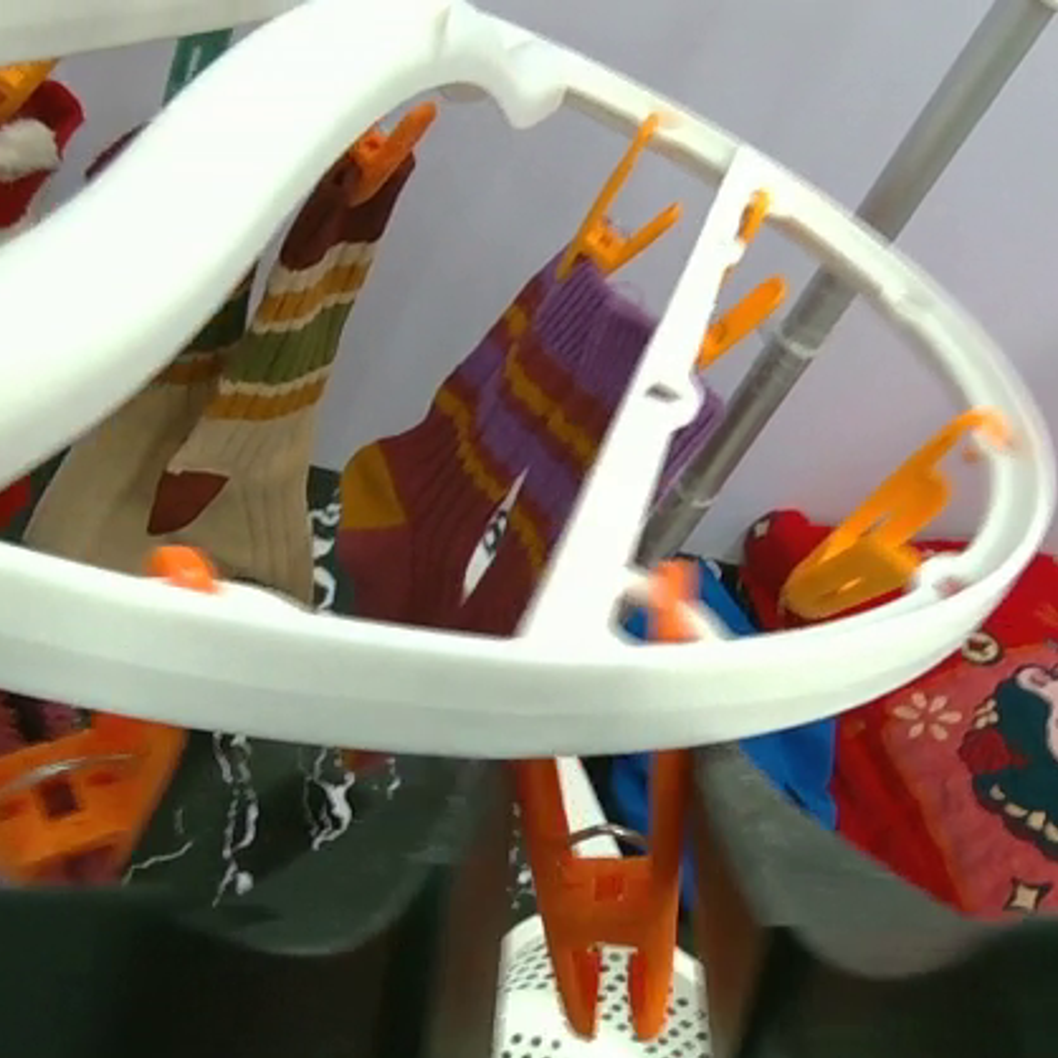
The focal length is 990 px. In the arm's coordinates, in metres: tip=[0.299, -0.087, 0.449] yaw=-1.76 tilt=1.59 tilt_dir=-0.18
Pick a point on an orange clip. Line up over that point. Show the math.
Orange clip: at (598, 899)
Spot straight below the gripper: (608, 744)
Error right in the picture ≈ -0.002 m
Error up in the picture ≈ -0.026 m
Picture right, in the arm's axes = (cos(yaw), sin(yaw)) = (cos(-1.76), sin(-1.76)) = (-0.188, -0.982)
Picture up, in the arm's axes = (-sin(yaw), cos(yaw)) = (0.982, -0.188)
Move = error right × picture right + error up × picture up = -0.002 × (-0.188, -0.982) + (-0.026) × (0.982, -0.188) = (-0.025, 0.007) m
Target = tip + move = (0.299, -0.087) + (-0.025, 0.007) = (0.274, -0.080) m
Length of the move = √((-0.025)² + 0.007²) = 0.026 m
Lined up before moving (within 0.02 m)? 0.026 ≥ 0.02, so no
